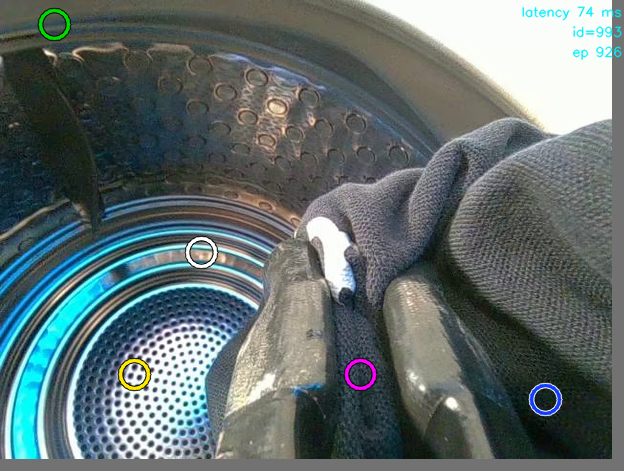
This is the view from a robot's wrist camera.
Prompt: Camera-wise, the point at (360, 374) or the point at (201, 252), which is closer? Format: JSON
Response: {"estimate": "point at (360, 374)"}

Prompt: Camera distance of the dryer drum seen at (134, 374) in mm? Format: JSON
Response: {"estimate_mm": 569}

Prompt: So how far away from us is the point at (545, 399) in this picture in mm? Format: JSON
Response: {"estimate_mm": 78}

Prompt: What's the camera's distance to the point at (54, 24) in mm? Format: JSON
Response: {"estimate_mm": 285}

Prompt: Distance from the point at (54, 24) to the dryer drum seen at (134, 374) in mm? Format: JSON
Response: {"estimate_mm": 468}

